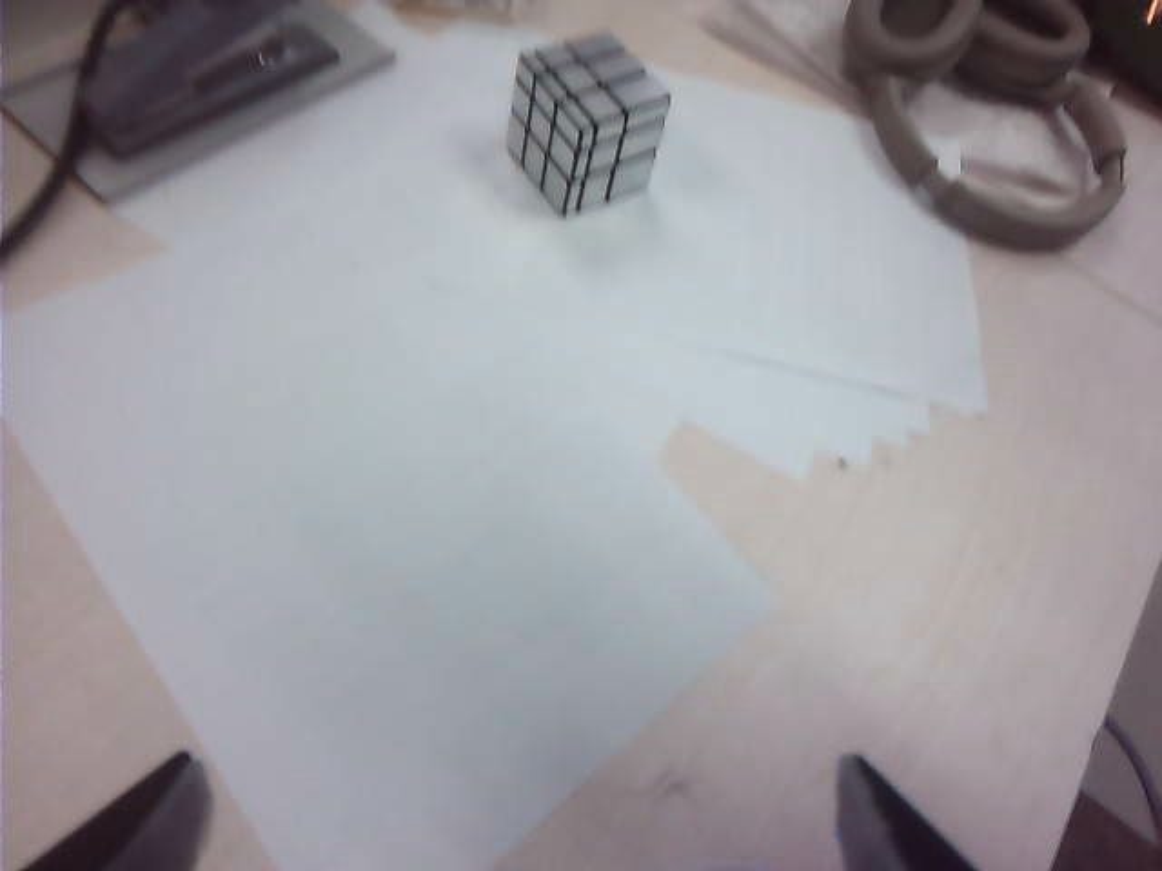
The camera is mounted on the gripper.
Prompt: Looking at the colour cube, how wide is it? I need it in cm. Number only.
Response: 9.1

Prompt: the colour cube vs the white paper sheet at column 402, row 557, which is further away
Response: colour cube

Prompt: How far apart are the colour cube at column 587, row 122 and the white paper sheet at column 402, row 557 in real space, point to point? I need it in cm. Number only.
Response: 22.3

